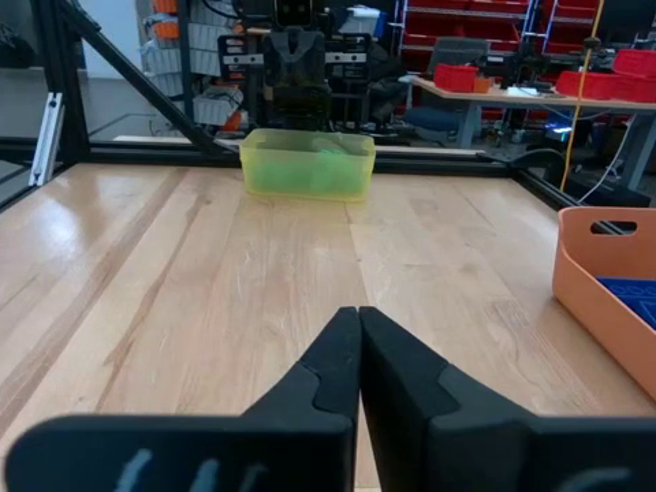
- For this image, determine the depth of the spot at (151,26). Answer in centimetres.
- Approx. 235.7 cm
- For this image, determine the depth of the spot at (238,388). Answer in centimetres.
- Approx. 29.0 cm
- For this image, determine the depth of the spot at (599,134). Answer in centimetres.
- Approx. 333.1 cm
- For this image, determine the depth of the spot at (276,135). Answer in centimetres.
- Approx. 64.2 cm
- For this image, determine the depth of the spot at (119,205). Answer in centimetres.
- Approx. 54.7 cm
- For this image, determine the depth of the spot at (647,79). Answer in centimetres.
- Approx. 229.2 cm
